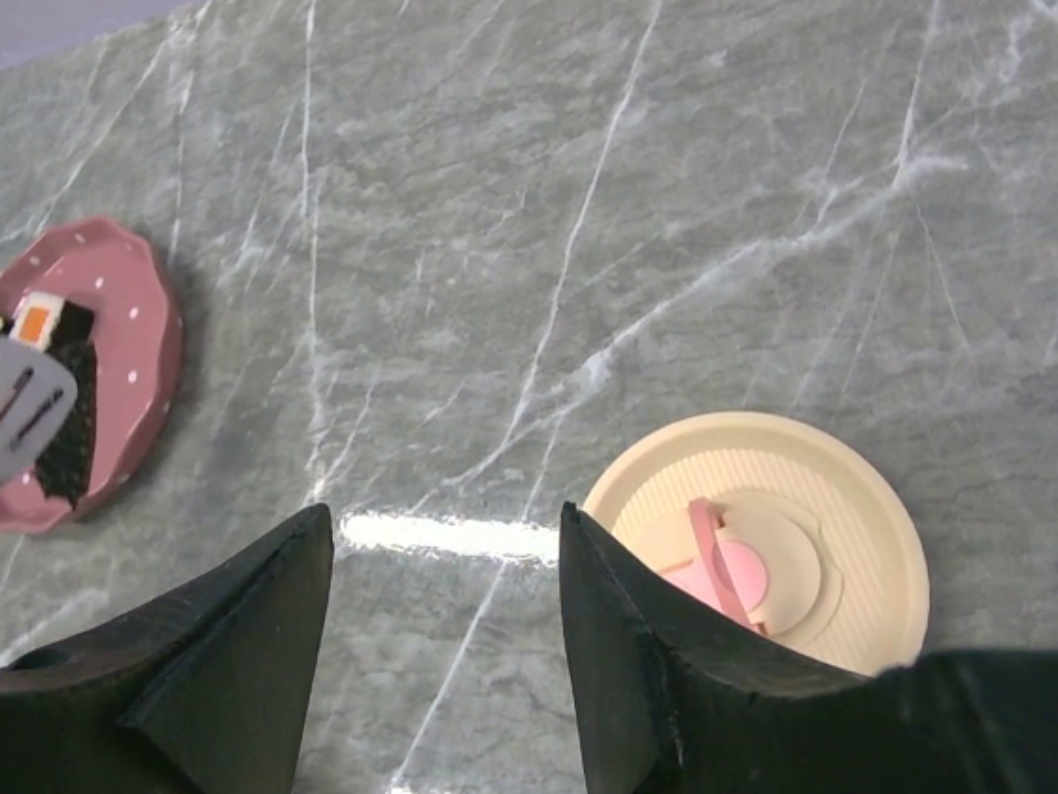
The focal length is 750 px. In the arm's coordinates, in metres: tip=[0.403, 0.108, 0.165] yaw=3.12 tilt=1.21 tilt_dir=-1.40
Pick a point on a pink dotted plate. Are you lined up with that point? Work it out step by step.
Pink dotted plate: at (89, 261)
Spot straight below the gripper: (643, 586)
Error right in the image ≈ -0.330 m
Error up in the image ≈ 0.212 m
Image right, in the arm's axes = (cos(yaw), sin(yaw)) = (cos(3.12), sin(3.12)) = (-1.000, 0.022)
Image up, in the arm's axes = (-sin(yaw), cos(yaw)) = (-0.022, -1.000)
Move = error right · image right + error up · image up = -0.330 · (-1.000, 0.022) + 0.212 · (-0.022, -1.000) = (0.325, -0.219) m
New position = tip + move = (0.403, 0.108) + (0.325, -0.219) = (0.728, -0.111) m
Length of the move = √(0.325² + (-0.219)²) = 0.392 m
Lined up (within 0.02 m)? 0.392 ≥ 0.02, so no
